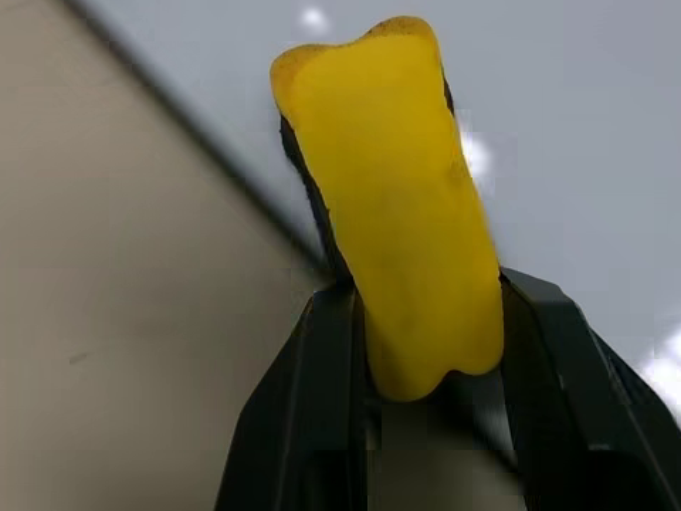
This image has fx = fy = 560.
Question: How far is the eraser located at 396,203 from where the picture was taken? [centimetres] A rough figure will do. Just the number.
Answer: 9

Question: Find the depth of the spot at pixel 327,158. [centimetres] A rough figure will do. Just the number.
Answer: 9

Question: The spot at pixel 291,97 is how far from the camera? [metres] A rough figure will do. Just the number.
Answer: 0.10

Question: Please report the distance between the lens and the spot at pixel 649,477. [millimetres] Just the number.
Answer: 59

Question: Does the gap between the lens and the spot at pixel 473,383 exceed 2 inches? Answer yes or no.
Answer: yes

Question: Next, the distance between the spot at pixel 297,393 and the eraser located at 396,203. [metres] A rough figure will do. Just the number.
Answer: 0.03

